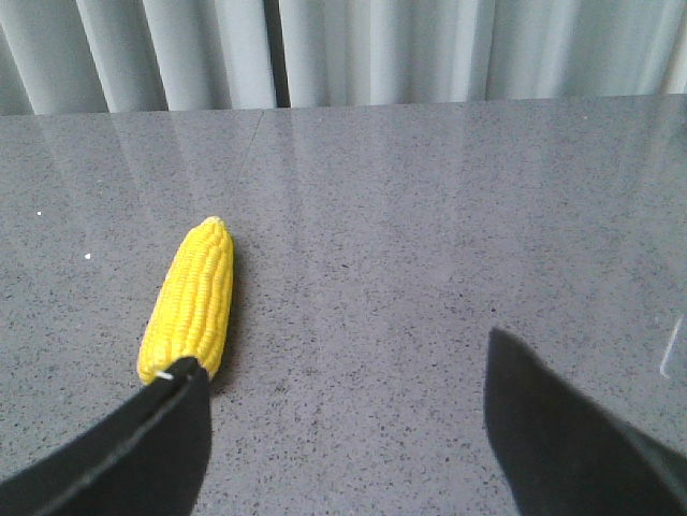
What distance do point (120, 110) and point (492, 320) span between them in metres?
0.61

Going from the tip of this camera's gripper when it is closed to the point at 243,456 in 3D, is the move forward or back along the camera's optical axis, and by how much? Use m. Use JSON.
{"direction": "forward", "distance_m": 0.193}

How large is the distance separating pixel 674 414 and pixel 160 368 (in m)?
0.31

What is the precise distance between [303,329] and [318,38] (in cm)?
45.7

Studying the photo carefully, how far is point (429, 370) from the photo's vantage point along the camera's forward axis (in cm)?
35.4

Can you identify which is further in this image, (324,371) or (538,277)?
(538,277)

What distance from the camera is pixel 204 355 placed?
326mm

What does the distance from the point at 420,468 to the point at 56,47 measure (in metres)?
0.71

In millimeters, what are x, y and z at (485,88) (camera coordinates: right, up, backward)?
(206, 222, -752)

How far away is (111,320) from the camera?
406 mm

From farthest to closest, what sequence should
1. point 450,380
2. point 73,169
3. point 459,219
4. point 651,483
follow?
point 73,169 > point 459,219 > point 450,380 > point 651,483

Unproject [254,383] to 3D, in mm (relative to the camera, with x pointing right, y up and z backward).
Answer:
(-57, -91, -352)

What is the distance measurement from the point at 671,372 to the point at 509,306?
0.356 feet

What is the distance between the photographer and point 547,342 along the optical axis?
0.37 metres

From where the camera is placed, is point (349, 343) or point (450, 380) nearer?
point (450, 380)

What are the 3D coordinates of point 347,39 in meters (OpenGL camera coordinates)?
(0.009, 0.273, -0.705)

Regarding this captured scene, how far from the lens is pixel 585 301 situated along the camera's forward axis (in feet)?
1.31

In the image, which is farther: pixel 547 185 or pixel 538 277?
pixel 547 185

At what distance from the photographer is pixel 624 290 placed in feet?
1.34

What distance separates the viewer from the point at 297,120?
70.3 cm

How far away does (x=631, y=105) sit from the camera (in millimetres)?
690

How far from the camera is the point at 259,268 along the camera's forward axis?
452 mm

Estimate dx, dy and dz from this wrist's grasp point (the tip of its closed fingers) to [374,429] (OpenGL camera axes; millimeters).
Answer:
(17, -79, -203)

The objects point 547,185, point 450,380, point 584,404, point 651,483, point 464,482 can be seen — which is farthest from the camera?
point 547,185

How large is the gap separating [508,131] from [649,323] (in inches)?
13.01

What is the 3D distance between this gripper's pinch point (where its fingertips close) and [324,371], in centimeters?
24.6

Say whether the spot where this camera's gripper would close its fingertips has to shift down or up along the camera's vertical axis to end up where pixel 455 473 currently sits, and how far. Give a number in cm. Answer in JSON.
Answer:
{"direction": "down", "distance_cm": 9.4}
